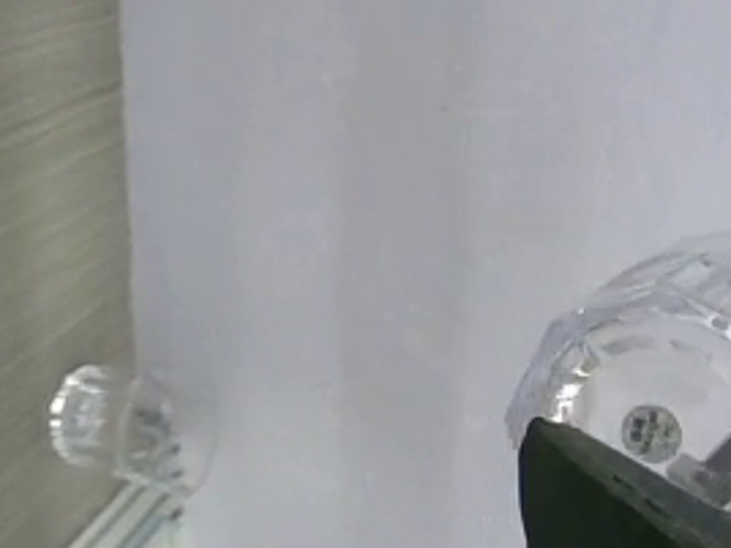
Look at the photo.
straight-line distance point 25,355 to point 309,12 (cm): 30
which nearer point 25,355 or point 162,173: point 25,355
point 647,219 distance from point 527,20 (cm): 15
point 309,12 depth from viewpoint (cm): 74
which nearer point 647,219 or point 587,470: point 587,470
